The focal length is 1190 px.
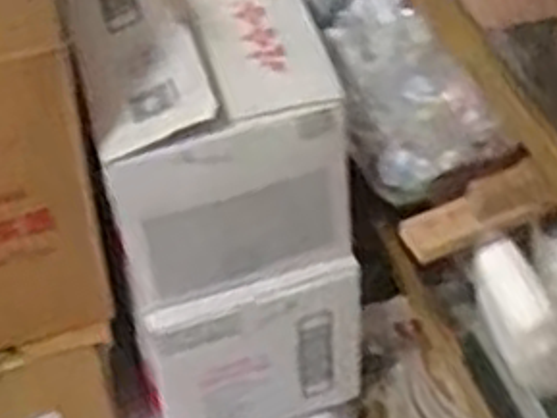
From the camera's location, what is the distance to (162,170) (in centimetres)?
116.5

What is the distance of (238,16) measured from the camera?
126.9cm

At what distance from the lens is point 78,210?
1167mm

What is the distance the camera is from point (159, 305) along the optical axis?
128.6 cm

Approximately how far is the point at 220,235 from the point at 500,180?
11.53 inches

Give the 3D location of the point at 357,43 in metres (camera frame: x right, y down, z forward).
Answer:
(0.090, -0.190, 1.362)

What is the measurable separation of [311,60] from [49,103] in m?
0.300

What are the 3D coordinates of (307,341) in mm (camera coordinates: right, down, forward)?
(32, 147, 1346)

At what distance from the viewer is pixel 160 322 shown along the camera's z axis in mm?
1292

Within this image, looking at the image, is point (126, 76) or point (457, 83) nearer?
point (126, 76)

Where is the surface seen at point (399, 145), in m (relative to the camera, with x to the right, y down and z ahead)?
(0.130, -0.069, 1.290)

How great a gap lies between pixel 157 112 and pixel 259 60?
5.38 inches

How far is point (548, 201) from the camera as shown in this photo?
1.235 meters

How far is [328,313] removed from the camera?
132.8 centimetres

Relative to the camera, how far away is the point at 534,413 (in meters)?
1.063

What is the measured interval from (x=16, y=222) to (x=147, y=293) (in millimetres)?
181

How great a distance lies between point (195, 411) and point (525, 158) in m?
0.472

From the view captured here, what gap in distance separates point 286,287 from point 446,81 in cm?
29.7

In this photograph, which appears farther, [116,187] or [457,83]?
[457,83]

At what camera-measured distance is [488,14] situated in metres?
1.055
